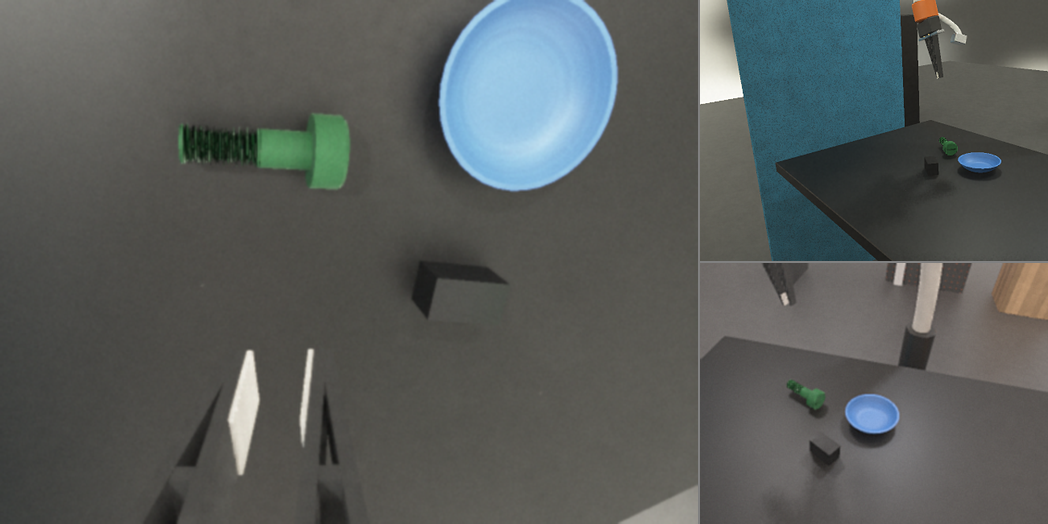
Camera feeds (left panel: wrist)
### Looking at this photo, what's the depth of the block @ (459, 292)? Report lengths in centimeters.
30.9 cm

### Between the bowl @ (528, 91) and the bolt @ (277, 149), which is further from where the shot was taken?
the bowl

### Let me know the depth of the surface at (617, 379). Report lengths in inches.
15.8 in

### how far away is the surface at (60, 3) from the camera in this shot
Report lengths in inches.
9.7 in

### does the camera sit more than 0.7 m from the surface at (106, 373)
no

